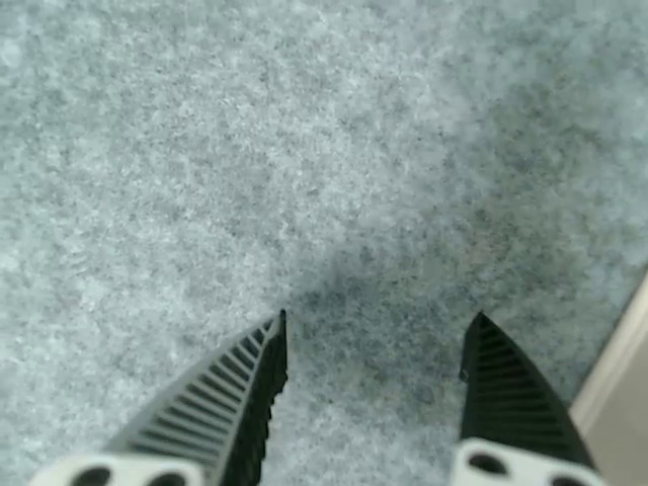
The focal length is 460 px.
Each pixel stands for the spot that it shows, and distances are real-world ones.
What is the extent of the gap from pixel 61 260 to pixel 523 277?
0.471 ft

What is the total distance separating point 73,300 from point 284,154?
8.2cm

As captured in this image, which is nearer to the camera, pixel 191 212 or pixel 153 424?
pixel 153 424

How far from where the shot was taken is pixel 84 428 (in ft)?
0.52

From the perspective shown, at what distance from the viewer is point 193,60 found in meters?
0.13

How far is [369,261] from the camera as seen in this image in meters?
0.14

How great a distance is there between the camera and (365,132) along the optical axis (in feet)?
0.43

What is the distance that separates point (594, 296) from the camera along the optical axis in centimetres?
14.4

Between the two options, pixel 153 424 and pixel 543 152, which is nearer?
pixel 153 424

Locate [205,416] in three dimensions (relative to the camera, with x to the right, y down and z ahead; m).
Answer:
(-0.021, 0.033, 0.087)

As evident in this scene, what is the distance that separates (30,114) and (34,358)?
7.9 centimetres

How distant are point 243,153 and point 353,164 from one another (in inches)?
1.28

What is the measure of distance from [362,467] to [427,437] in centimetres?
2.5

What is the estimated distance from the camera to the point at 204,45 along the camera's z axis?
0.417ft

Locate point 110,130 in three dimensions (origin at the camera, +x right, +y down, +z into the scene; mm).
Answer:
(-59, -32, 134)

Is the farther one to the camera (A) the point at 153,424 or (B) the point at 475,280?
(B) the point at 475,280

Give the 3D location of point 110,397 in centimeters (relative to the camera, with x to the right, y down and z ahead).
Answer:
(-6.9, 5.3, 15.6)

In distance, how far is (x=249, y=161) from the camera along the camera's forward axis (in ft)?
0.44

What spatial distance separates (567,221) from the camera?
0.14 metres

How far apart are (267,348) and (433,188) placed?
2.64 inches

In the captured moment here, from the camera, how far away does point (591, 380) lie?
0.14 metres
